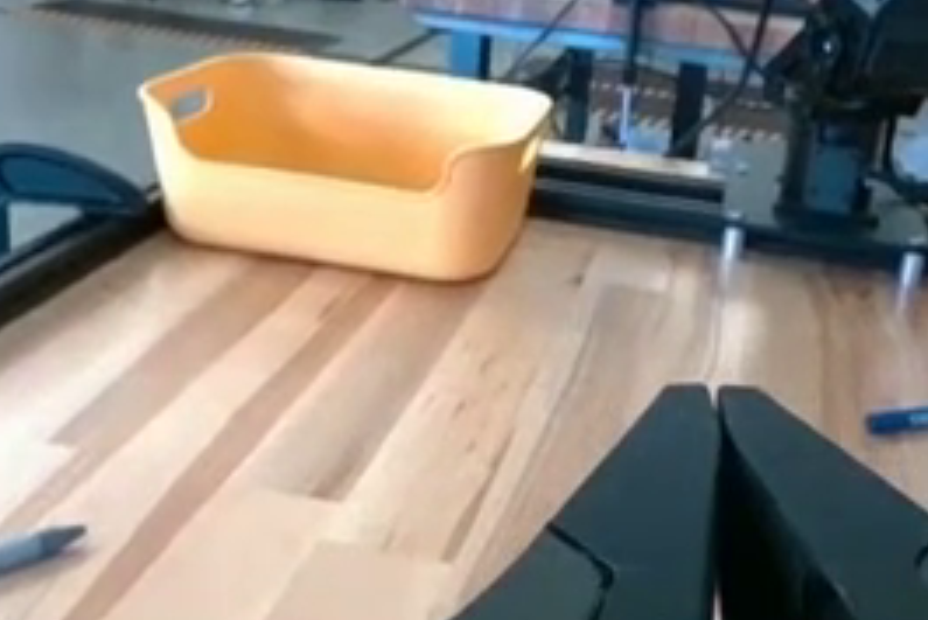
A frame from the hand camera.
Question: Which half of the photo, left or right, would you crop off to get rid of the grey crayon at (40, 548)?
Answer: Left.

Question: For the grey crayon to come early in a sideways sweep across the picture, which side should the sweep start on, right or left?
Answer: Left.

